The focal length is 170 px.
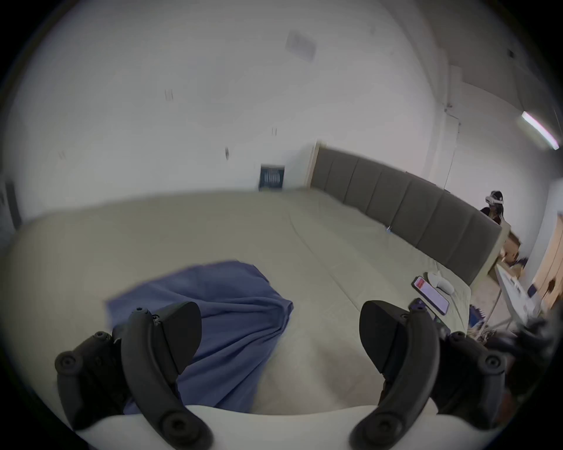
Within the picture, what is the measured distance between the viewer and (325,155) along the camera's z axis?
103.5 centimetres

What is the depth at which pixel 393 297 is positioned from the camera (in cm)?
37.4

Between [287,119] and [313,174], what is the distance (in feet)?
1.416

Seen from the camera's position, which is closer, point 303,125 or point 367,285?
point 367,285

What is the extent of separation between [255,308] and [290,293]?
128mm

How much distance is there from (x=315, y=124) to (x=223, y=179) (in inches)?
30.11

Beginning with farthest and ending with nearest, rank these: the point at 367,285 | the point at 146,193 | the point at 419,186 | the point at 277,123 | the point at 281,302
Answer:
the point at 277,123
the point at 146,193
the point at 419,186
the point at 367,285
the point at 281,302

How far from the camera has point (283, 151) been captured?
3.310 ft

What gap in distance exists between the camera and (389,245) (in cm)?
63.4

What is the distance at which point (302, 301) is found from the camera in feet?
1.233

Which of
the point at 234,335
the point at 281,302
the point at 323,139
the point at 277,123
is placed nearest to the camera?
the point at 234,335

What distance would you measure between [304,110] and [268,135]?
346 millimetres

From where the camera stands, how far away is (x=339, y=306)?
1.177 ft

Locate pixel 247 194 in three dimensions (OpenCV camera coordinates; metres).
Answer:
(-0.205, -0.184, 0.967)

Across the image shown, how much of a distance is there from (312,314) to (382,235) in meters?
0.588

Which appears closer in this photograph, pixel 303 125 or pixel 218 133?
pixel 218 133

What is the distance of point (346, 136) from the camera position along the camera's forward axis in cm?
120.6

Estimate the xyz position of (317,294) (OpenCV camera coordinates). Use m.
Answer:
(0.091, 0.178, 0.398)

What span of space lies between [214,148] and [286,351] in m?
0.907

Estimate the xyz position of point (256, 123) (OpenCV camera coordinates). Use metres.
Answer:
(-0.147, -0.595, 0.848)

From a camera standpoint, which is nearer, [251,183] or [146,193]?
[146,193]

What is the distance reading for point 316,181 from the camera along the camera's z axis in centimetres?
113.5

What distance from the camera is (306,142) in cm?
107.6
